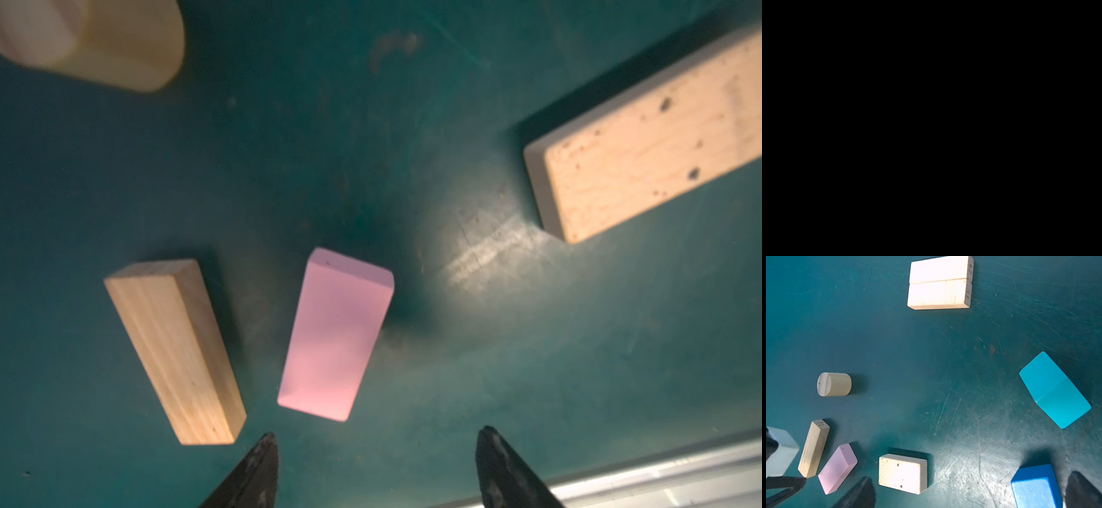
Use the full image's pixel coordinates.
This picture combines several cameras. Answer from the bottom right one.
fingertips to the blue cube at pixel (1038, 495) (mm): 95
